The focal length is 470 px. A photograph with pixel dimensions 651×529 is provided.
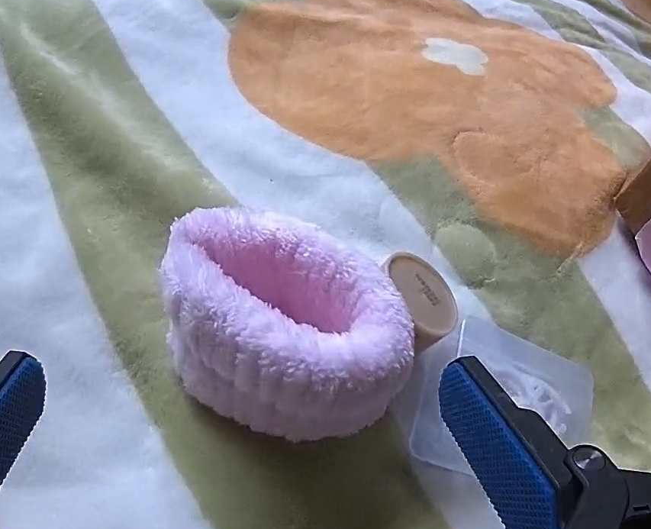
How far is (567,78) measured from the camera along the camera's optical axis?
0.295m

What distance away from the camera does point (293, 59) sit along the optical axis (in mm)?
257

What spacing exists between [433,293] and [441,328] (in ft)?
0.046

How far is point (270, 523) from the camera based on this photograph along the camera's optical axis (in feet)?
0.439

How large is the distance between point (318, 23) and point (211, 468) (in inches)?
10.53

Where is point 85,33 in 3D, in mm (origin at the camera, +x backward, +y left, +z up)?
(-232, 141, 139)

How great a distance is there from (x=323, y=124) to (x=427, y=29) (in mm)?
137

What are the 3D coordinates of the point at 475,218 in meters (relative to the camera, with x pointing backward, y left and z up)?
(-0.220, -0.073, 0.021)

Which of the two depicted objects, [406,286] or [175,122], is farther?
[175,122]

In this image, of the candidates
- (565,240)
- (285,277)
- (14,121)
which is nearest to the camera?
(285,277)

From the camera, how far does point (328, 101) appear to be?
0.242 m

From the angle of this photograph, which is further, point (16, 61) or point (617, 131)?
point (617, 131)

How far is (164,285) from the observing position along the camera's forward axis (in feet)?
0.421

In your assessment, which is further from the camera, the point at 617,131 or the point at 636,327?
the point at 617,131

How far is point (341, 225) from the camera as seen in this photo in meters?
0.203

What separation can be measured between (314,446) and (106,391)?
0.073 metres

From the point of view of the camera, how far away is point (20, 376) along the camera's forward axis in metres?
0.089

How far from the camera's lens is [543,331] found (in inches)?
8.04

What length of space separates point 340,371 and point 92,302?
0.100m

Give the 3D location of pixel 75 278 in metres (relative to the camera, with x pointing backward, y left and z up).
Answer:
(-0.160, 0.094, -0.006)

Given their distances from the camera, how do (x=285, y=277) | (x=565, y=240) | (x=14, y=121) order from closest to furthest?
(x=285, y=277) < (x=14, y=121) < (x=565, y=240)

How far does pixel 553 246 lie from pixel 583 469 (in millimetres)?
175

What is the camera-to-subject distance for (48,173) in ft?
0.588
